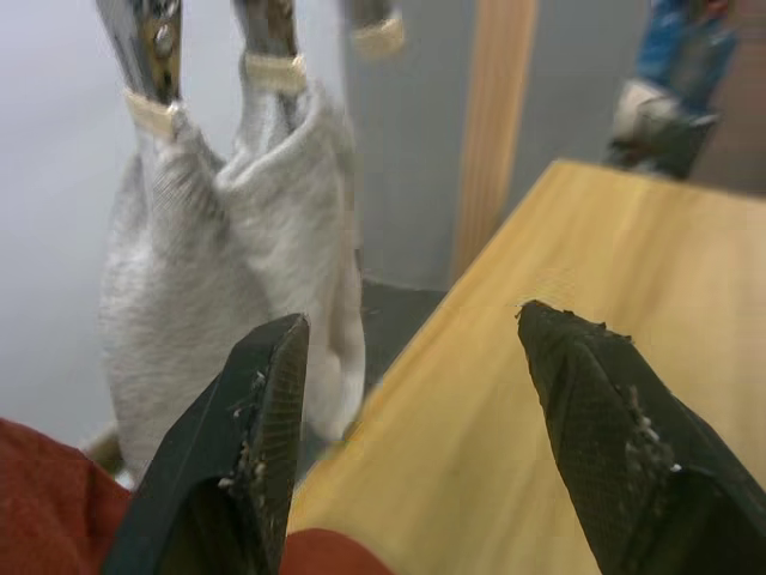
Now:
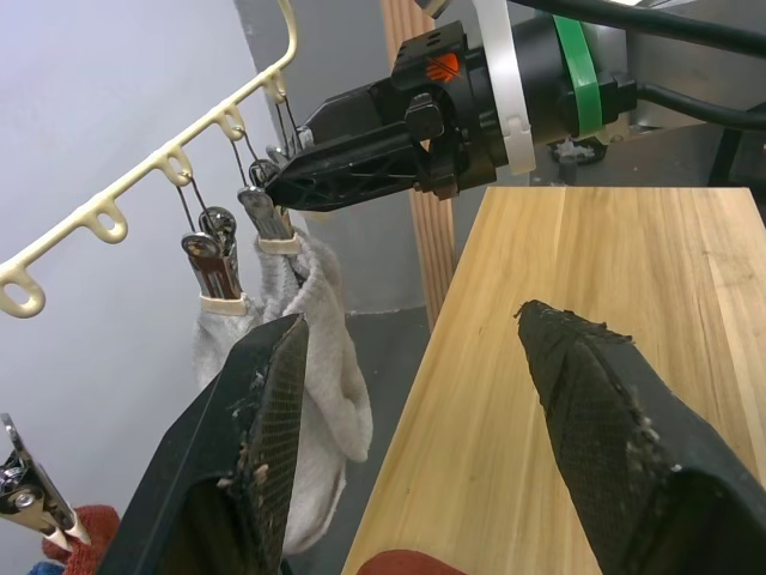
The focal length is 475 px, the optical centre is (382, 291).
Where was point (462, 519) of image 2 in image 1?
[425, 518]
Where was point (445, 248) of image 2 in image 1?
[488, 213]
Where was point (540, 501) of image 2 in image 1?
[529, 524]
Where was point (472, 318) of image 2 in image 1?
[500, 291]
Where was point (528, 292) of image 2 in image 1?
[575, 279]
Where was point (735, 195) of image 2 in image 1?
out of view
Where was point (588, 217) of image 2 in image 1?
[667, 215]
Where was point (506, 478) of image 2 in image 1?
[493, 485]
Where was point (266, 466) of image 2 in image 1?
on the gripper
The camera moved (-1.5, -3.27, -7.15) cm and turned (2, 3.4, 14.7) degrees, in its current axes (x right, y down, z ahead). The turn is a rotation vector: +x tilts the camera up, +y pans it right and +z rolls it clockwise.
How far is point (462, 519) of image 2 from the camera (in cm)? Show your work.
In image 1: (425, 518)
Lens distortion: small
Without the rotation = (425, 518) rotated by (-2, -3.4, -14.7) degrees = (456, 522)
Disparity in x = 456 − 462 = -6 px, too small to triangulate
Estimated depth ≈ 31.7 cm
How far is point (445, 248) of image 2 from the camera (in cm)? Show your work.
In image 1: (488, 213)
Lens distortion: small
Without the rotation = (488, 213) rotated by (-2, -3.4, -14.7) degrees = (438, 210)
Disparity in y = 210 − 248 = -38 px
Pixels from centre = 210 − 291 = -81 px
Depth = (focal length × move down − pixels from centre × move ahead) / disparity = (475 × (-3.27) − (-81) × (-7.15)) / (-38) = (-1553.25 − 579.15) / (-38) = -2132.4 / (-38) = 56.1 cm
